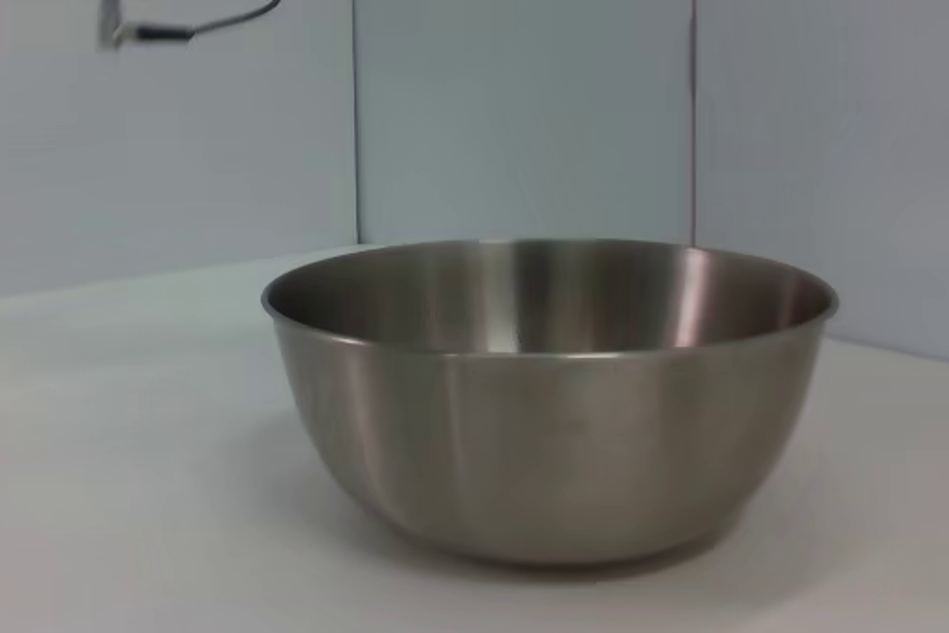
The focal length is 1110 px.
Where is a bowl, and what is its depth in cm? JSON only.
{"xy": [527, 402], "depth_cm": 35.9}
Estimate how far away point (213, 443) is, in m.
0.545
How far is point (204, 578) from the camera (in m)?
0.406
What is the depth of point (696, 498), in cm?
38.0
